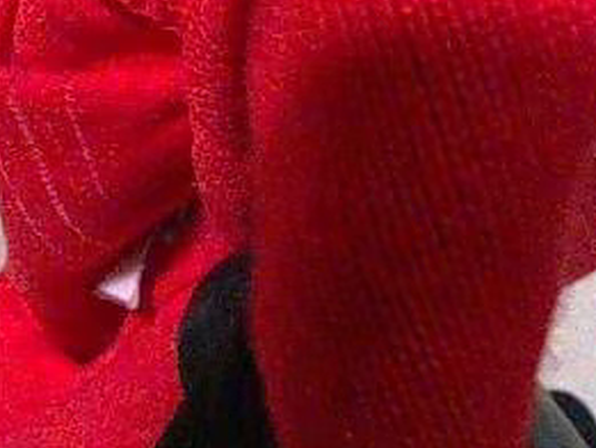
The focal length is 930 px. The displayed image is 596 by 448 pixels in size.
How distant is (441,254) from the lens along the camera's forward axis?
0.176 feet

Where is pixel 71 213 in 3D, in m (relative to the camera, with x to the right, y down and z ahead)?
(-0.029, -0.001, 0.115)

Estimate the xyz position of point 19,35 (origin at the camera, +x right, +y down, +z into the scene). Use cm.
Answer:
(-3.3, -2.2, 10.7)

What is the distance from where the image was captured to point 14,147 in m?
0.112

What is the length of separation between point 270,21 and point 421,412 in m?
0.026

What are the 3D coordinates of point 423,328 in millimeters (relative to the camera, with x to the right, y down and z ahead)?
(7, 6, 54)

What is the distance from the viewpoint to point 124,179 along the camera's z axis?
10.8 centimetres

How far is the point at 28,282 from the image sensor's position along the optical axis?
0.446 ft

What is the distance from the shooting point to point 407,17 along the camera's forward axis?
5.2cm

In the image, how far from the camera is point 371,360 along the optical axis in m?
0.054

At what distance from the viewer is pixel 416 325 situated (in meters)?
0.054

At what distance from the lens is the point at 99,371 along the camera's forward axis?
0.431 ft

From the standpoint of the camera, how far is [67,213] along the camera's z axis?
11.5 cm
